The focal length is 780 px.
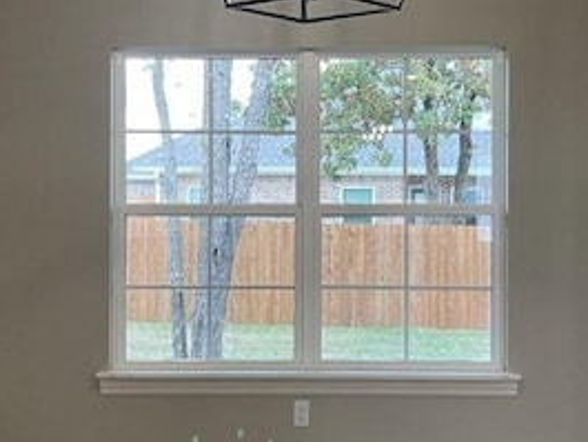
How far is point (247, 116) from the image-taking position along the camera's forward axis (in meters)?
3.68

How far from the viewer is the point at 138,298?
145 inches

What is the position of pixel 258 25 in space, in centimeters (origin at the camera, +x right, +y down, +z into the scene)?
(-17, -91, 358)

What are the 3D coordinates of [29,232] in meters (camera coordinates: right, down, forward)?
(-1.22, 0.05, 3.57)

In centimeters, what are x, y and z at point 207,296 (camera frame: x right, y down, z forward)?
(-41, 35, 369)

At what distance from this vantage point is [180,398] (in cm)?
360

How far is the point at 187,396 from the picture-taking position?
11.8 ft

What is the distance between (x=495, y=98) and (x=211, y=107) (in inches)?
52.5

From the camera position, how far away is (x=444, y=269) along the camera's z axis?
3.70m

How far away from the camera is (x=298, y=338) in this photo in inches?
144

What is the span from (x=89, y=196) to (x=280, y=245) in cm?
91

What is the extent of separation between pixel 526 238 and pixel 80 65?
220 centimetres

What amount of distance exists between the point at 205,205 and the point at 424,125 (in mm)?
1105

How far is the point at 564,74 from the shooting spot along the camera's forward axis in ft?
11.7

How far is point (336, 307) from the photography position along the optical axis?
3685mm

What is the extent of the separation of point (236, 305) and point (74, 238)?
0.81 meters

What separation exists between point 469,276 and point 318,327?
0.75 metres

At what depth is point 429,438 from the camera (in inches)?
143
